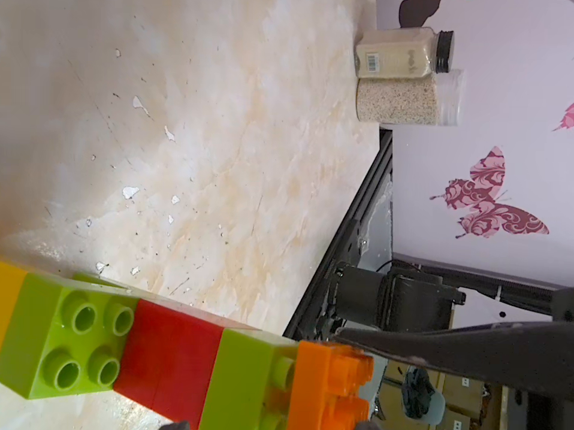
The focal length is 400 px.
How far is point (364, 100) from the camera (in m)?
0.516
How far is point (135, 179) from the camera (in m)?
0.213
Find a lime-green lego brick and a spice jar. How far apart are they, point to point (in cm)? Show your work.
Lime-green lego brick: pixel (70, 326), depth ≈ 12.5 cm
Spice jar: pixel (410, 51), depth ≈ 45.7 cm
Gap in the image plane ≈ 31.0 cm
Depth gap = 45.7 - 12.5 = 33.2 cm
Distance = sqrt(gap in the image plane^2 + depth gap^2) = sqrt(31.0^2 + 33.2^2) = 45.4 cm
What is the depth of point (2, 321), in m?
0.130
